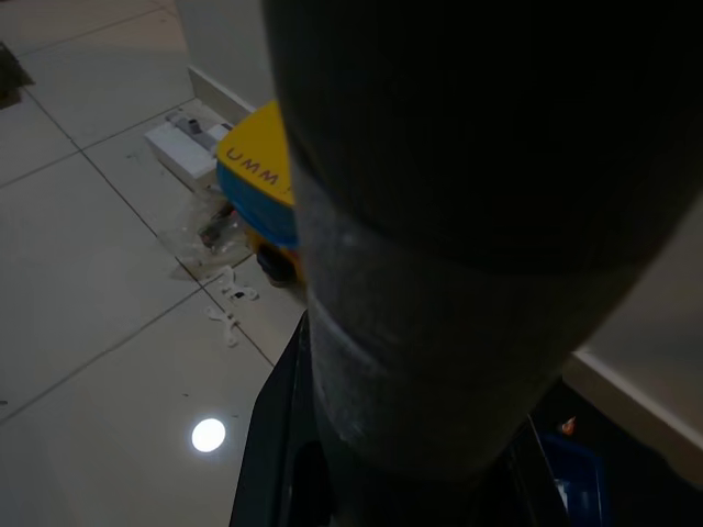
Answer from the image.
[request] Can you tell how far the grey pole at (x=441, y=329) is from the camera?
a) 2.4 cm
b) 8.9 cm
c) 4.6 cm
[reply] c
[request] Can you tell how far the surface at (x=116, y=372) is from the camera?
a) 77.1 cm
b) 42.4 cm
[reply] a
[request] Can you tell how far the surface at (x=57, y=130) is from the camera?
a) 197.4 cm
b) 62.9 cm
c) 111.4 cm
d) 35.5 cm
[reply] c
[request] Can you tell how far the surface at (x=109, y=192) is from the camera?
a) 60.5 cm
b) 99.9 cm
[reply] b
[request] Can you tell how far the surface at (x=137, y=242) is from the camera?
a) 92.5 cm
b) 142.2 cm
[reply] a
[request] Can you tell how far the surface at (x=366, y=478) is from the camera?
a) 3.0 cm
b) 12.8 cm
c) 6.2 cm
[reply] c
